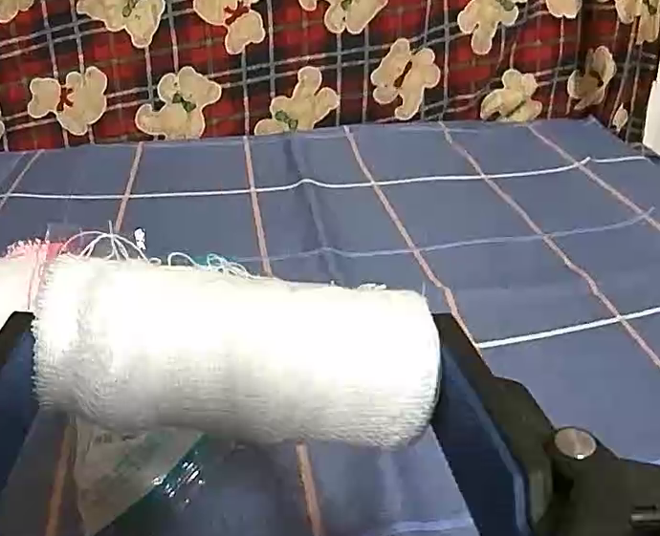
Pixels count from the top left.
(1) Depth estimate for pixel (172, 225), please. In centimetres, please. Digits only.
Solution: 36.2
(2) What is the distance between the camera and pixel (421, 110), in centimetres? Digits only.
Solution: 52.8
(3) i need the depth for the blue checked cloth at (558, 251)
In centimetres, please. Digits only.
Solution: 34.4
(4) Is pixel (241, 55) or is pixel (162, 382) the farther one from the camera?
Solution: pixel (241, 55)
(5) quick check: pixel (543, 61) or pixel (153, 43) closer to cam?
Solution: pixel (153, 43)
